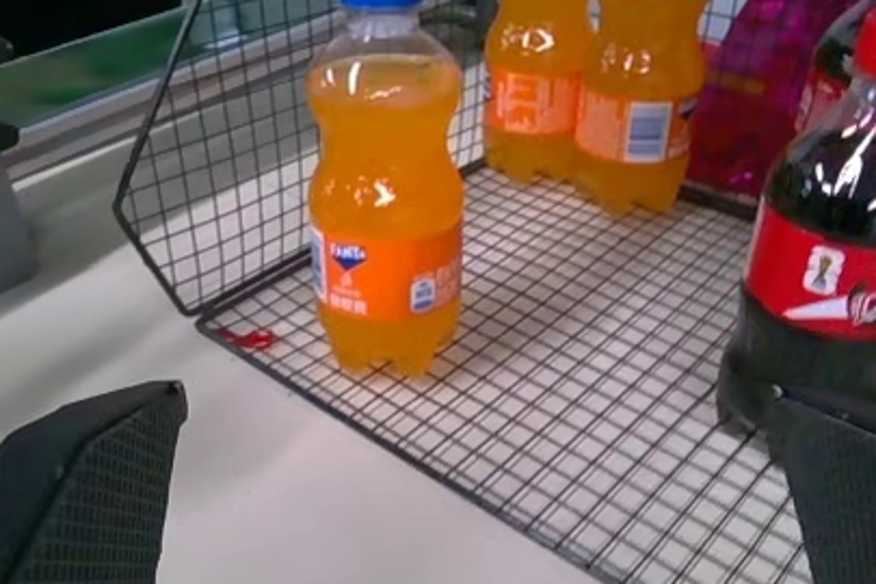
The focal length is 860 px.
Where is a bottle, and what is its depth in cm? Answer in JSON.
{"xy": [383, 174], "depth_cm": 31.4}
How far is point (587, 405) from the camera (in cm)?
34.3
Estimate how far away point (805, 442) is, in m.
0.092
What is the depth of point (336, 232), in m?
0.326
